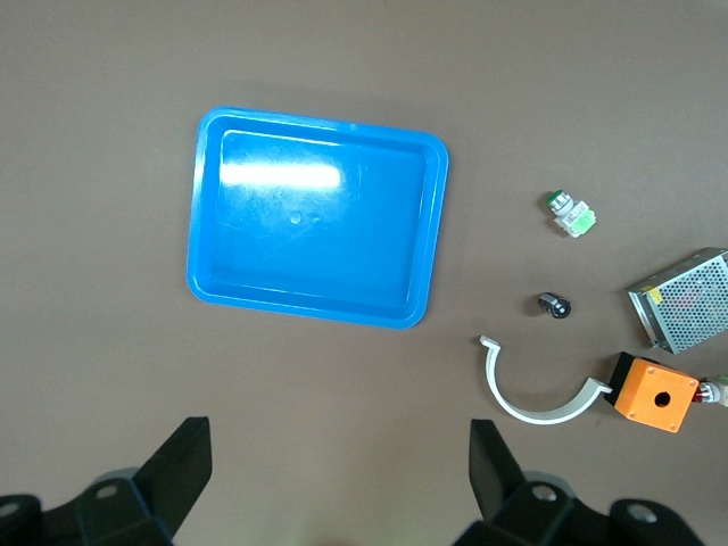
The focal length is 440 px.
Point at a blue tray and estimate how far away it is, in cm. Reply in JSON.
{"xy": [314, 222], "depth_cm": 61.8}
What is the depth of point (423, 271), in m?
0.606
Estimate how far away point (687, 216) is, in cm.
60.5
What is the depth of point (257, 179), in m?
0.610
